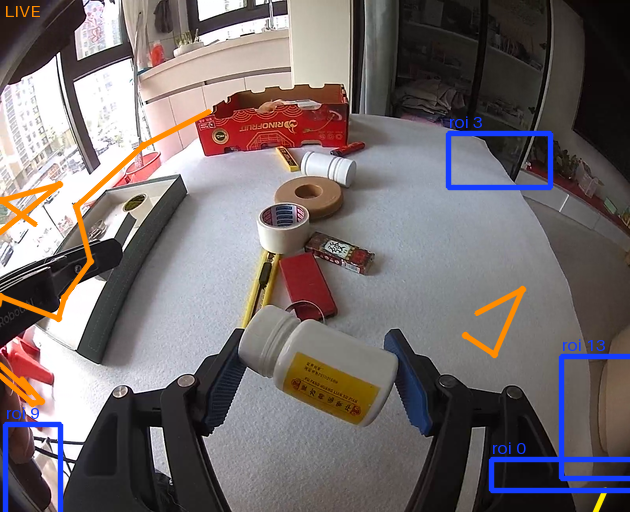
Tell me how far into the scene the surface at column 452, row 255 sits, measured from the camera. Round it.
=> Approx. 24 cm
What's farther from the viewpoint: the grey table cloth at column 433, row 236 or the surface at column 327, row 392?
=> The grey table cloth at column 433, row 236
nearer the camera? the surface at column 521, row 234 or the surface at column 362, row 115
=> The surface at column 521, row 234
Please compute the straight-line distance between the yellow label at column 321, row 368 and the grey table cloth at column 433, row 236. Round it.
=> Approx. 23 cm
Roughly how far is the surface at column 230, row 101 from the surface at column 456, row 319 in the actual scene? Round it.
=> Approx. 64 cm
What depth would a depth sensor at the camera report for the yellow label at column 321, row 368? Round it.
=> Approx. 8 cm
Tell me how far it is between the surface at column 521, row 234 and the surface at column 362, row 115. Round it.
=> Approx. 49 cm
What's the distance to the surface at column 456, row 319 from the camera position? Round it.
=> Approx. 19 cm
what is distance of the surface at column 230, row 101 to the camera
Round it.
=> Approx. 47 cm
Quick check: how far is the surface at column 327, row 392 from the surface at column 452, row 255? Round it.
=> Approx. 22 cm
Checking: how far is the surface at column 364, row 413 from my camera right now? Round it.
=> Approx. 8 cm
